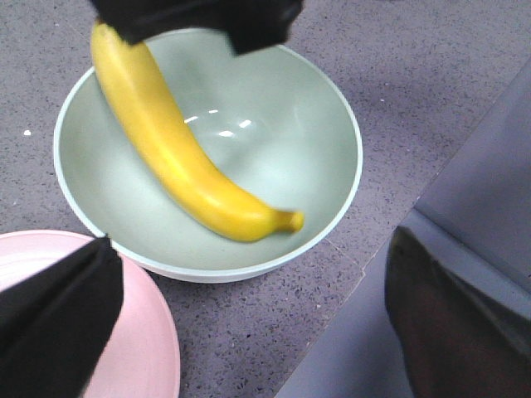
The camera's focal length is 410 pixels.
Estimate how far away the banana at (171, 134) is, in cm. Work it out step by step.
True size ≈ 17.2 cm
Endpoints: (91, 48), (265, 235)
Size in the image = √((265 - 91)² + (235 - 48)²) = 255 px
Distance from the camera = focal length × true size / size in the image = 410 × 17.2 / 255 = 27.7 cm
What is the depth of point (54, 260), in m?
0.29
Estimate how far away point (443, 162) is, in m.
0.40
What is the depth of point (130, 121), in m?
0.28
